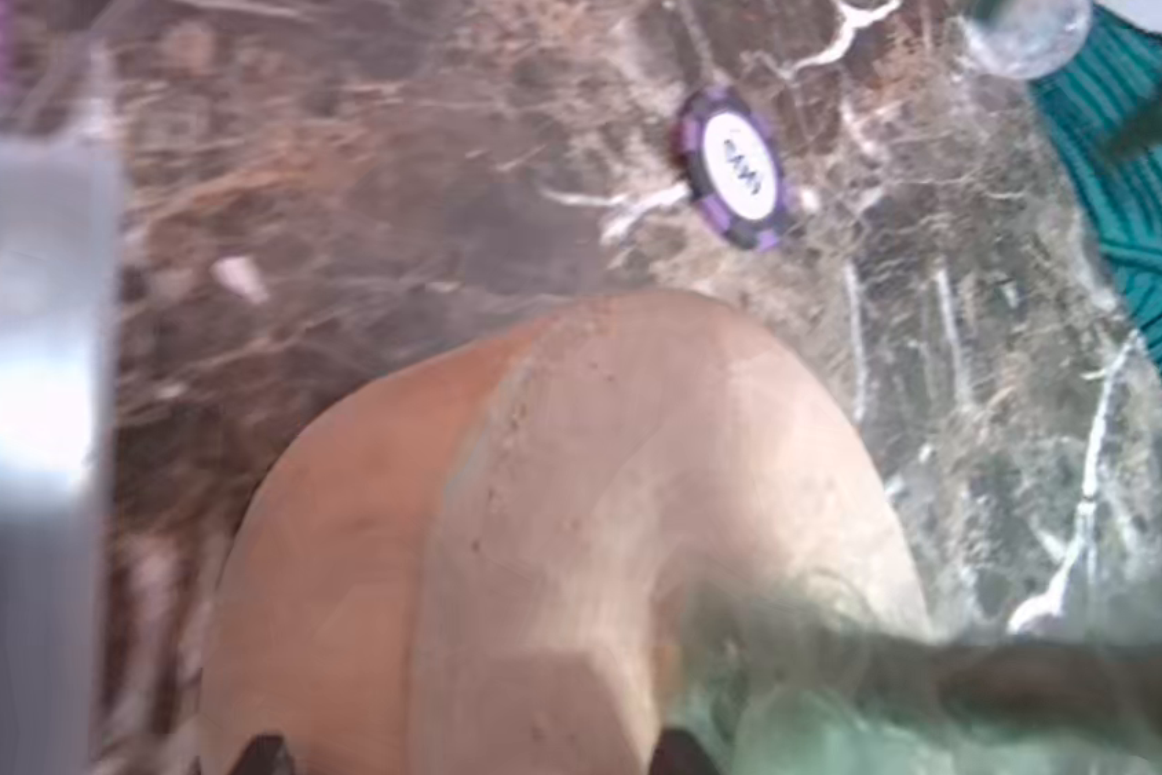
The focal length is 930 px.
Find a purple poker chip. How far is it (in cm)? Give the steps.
Position in the image: (730, 158)
Endpoints: (706, 90), (760, 248)
Size in the image = √((760 − 706)² + (248 − 90)²) = 167 px
Real size ≈ 3.9 cm
Depth = focal length × real size / size in the image = 930 × 3.9 / 167 = 21.7 cm
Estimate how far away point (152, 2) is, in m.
0.15
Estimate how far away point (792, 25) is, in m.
0.27
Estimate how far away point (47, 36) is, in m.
0.13
